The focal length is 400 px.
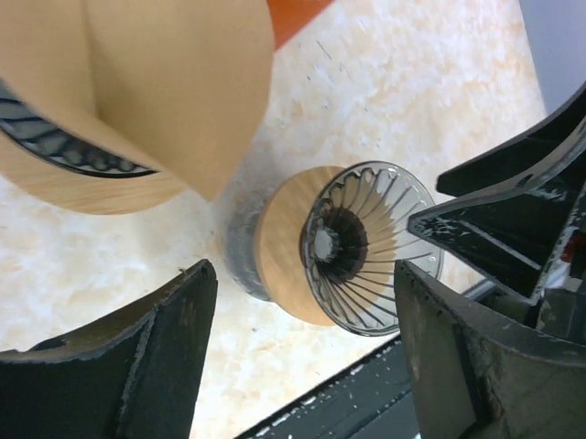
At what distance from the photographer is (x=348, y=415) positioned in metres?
0.42

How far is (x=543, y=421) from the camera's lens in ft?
0.18

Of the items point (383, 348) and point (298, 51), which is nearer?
point (298, 51)

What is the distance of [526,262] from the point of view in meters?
0.20

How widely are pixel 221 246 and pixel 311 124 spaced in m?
0.16

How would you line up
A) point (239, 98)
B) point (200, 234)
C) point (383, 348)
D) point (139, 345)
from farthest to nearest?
point (383, 348) > point (200, 234) > point (239, 98) > point (139, 345)

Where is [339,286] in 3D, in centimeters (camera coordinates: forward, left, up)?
(28.9, -3.4, -4.9)

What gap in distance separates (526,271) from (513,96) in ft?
1.54

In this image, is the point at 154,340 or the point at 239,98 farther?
the point at 239,98

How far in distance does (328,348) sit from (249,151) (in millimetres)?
221

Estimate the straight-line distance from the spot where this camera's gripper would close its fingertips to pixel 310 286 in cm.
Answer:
11.7

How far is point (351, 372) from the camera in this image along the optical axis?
431 mm

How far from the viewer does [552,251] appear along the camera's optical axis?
0.597 feet

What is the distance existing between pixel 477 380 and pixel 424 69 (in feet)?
1.60

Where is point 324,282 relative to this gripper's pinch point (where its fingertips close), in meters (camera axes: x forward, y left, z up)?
(0.135, -0.018, -0.026)

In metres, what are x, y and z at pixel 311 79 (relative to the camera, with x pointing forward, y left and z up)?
(0.417, -0.020, 0.148)

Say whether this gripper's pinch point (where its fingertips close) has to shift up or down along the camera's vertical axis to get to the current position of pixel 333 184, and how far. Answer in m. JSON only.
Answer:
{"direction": "up", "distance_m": 0.041}

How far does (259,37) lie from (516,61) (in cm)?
57.7

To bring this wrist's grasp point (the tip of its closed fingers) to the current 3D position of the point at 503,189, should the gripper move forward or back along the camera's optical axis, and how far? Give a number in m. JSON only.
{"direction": "forward", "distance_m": 0.039}

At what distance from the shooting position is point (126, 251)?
1.097ft

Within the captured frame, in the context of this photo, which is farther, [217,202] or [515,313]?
[515,313]

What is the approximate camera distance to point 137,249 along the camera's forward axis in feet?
1.11

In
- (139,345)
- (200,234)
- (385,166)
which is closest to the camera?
(139,345)

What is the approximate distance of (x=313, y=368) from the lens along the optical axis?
1.347 ft

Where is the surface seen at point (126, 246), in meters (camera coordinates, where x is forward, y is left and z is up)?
(0.334, 0.139, -0.023)

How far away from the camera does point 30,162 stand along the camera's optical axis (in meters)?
0.18
